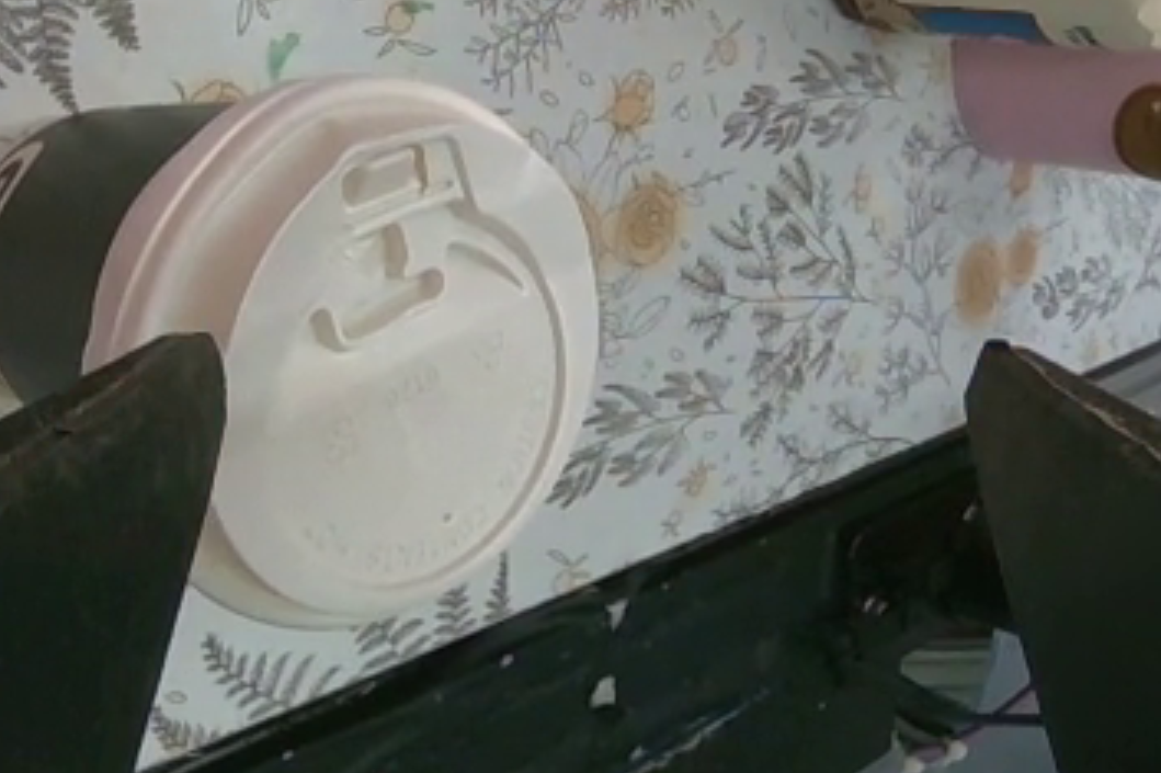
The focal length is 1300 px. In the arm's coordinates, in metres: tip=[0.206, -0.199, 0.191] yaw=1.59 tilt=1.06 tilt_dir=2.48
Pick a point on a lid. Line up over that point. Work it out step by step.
Lid: at (383, 254)
Going straight down, the gripper lands at: (326, 308)
Error right in the picture ≈ 0.011 m
Error up in the picture ≈ 0.006 m
Picture right, in the arm's axes = (cos(yaw), sin(yaw)) = (cos(1.59), sin(1.59)) = (-0.019, 1.000)
Picture up, in the arm's axes = (-sin(yaw), cos(yaw)) = (-1.000, -0.019)
Move = error right × picture right + error up × picture up = 0.011 × (-0.019, 1.000) + 0.006 × (-1.000, -0.019) = (-0.006, 0.011) m
New position = tip + move = (0.206, -0.199) + (-0.006, 0.011) = (0.200, -0.188) m
Distance to move = √((-0.006)² + 0.011²) = 0.013 m
Already lined up (within 0.02 m)? 0.013 < 0.02, so yes
